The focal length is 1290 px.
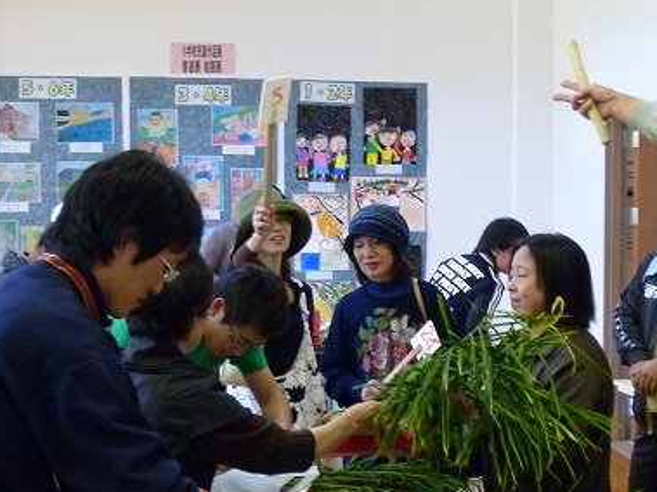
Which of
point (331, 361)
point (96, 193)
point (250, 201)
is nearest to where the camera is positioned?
point (96, 193)

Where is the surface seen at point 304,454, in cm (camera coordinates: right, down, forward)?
(-5, 41, 250)

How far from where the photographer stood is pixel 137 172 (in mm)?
1891

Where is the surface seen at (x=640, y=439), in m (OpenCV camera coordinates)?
(0.96, 0.60, 3.90)

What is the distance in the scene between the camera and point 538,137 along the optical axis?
792 centimetres

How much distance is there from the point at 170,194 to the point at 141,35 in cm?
610

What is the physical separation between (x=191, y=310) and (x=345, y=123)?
216 inches

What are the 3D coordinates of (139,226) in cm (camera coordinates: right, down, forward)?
(-27, -3, 188)

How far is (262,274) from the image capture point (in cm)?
294

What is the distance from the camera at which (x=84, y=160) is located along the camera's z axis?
25.8 feet

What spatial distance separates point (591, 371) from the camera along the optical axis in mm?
2819

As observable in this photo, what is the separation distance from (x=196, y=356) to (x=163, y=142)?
5005 millimetres

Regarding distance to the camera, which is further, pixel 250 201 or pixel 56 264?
pixel 250 201

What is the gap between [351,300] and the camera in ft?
13.6

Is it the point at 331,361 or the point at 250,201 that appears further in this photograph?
the point at 250,201

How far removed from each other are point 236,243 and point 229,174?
132 inches

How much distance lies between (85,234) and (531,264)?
144cm

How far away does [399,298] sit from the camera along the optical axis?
415 centimetres

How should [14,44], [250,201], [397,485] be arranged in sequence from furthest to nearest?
[14,44]
[250,201]
[397,485]

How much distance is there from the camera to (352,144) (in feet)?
25.9

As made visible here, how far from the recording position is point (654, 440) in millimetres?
3840

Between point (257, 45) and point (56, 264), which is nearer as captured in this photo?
point (56, 264)

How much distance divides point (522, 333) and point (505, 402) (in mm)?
207
